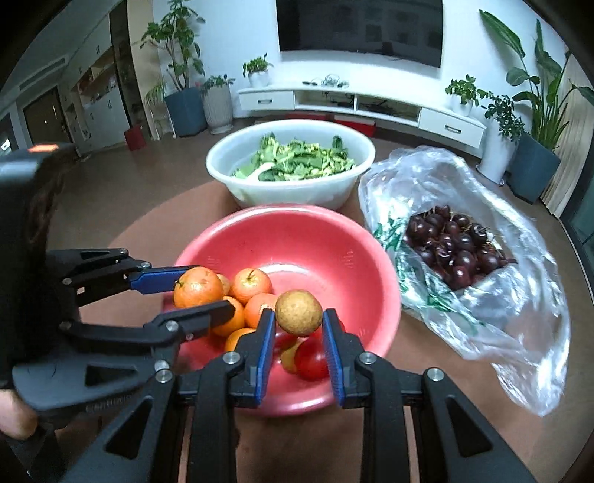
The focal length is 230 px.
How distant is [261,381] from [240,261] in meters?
0.18

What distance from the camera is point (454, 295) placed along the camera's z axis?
160 millimetres

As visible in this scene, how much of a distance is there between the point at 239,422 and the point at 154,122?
120.42 inches

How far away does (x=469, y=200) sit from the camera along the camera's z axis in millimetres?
206

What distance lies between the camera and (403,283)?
186 mm

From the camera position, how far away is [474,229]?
0.746 feet

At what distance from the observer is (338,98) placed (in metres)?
1.57

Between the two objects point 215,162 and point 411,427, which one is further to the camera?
point 215,162

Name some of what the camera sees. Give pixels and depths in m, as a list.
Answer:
- round brown table (297, 449): 0.135 m
- orange (199, 287): 0.134 m
- small round tan fruit (299, 313): 0.113 m

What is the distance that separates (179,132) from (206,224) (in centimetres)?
242.0

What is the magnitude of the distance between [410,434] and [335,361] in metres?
0.12

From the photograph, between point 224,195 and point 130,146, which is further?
point 130,146

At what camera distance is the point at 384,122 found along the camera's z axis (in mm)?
1587

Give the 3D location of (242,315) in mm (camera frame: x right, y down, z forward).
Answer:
(-47, 49, 187)

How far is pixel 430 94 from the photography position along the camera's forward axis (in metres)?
1.26

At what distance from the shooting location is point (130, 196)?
135.2 cm

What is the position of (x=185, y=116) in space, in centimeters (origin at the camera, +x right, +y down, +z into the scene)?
(-113.0, -142.9, 176.3)

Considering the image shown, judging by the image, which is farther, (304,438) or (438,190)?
(438,190)
